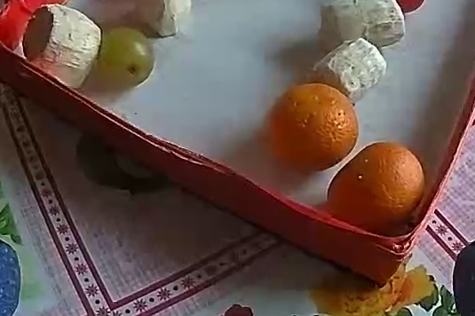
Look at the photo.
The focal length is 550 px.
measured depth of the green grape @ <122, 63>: 230 mm
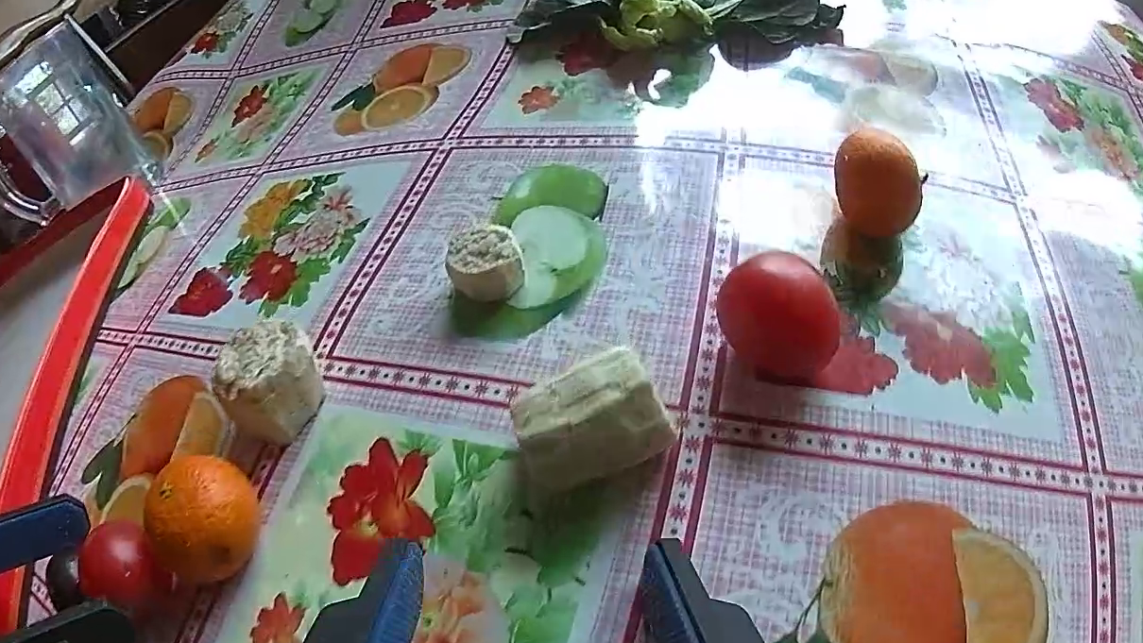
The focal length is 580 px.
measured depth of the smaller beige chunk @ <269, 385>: 155 mm
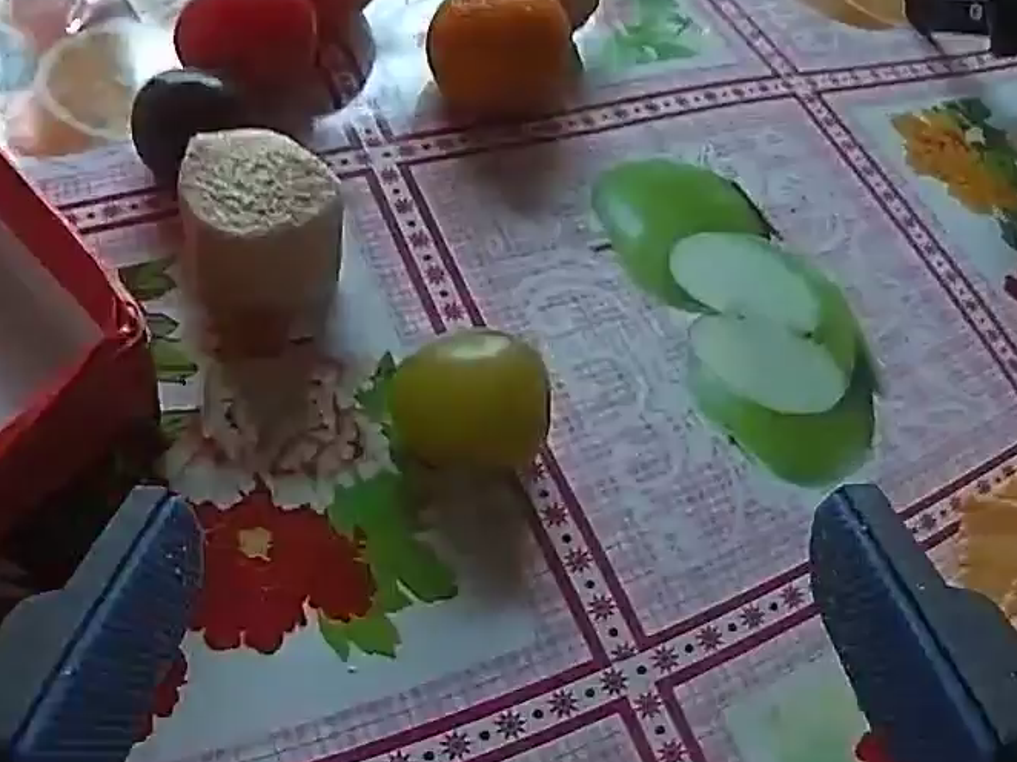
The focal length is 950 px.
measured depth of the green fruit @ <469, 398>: 157 mm
